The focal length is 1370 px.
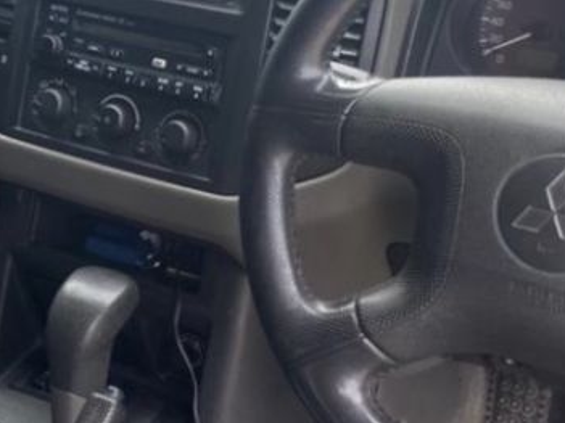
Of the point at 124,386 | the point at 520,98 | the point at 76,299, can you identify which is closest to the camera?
the point at 520,98

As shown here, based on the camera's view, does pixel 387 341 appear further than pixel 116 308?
No

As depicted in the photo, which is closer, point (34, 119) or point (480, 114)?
point (480, 114)

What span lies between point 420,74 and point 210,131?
0.23m

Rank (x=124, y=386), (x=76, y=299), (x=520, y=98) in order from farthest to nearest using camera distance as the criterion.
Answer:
(x=124, y=386), (x=76, y=299), (x=520, y=98)

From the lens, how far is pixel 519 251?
40.5 inches

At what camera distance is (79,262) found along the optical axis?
5.28 feet

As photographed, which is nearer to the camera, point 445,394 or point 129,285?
point 129,285

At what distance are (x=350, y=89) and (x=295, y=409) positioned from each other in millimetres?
595

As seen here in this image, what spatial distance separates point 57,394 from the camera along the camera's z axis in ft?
4.43

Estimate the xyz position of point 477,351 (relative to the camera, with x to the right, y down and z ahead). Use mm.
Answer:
(149, 107, 1079)

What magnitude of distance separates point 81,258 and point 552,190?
2.43 feet

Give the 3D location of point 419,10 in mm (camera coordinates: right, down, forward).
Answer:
(132, -195, 1330)

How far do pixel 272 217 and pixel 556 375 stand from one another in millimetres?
252

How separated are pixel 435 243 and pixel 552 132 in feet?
0.41

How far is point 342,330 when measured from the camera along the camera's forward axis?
1091 millimetres

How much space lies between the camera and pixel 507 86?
1074 mm

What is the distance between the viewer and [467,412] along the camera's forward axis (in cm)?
198

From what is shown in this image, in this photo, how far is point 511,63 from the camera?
1357 mm

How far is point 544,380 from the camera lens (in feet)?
3.85

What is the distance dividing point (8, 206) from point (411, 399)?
22.1 inches

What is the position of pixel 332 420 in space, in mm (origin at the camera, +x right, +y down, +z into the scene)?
(38, 163, 1089)

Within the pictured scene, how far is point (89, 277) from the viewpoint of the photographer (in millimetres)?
1355
